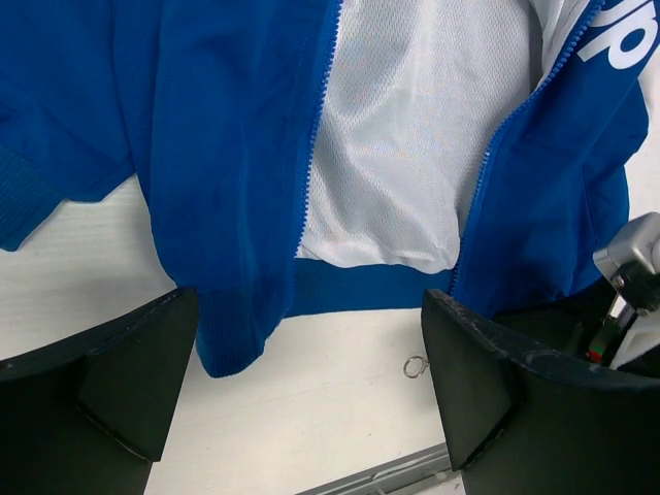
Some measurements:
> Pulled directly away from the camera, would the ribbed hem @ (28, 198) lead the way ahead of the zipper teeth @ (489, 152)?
No
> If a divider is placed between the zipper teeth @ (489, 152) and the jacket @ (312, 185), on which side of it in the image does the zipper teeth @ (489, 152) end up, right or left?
Right
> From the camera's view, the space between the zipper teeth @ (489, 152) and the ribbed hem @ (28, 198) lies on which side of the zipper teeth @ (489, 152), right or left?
Left
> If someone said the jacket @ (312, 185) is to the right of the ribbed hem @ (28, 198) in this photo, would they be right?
Yes
